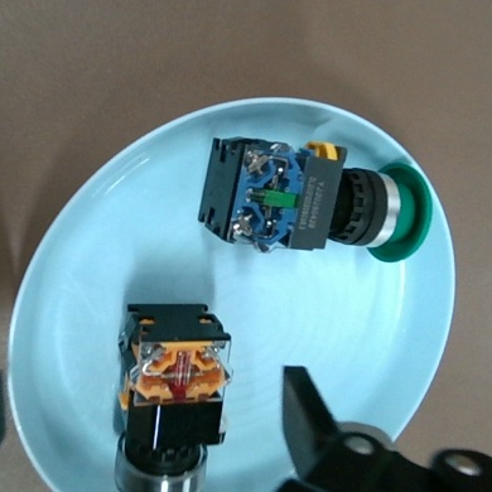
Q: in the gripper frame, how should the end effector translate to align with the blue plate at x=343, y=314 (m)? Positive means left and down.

(-0.085, -0.004)

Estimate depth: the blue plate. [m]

0.217

